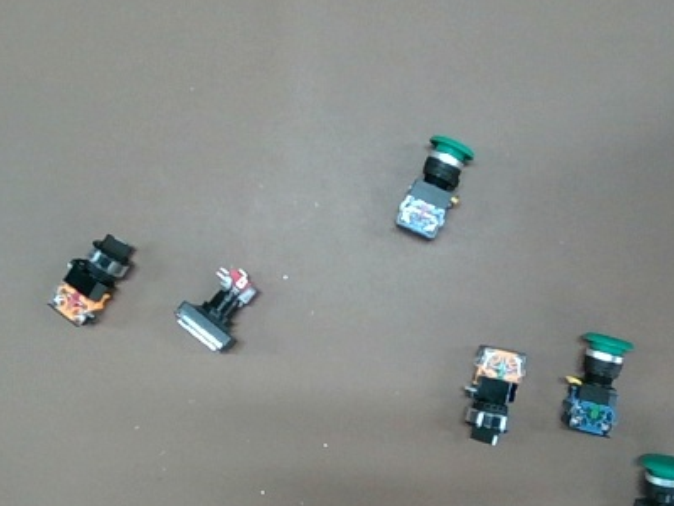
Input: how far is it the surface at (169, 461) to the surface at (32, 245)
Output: ~22 cm
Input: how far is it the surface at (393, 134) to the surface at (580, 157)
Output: ~16 cm
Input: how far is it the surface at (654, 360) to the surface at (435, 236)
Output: ~21 cm
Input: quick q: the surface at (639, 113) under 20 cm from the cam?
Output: No
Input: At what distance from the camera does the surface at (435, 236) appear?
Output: ~55 cm
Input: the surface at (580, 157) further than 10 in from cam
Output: Yes
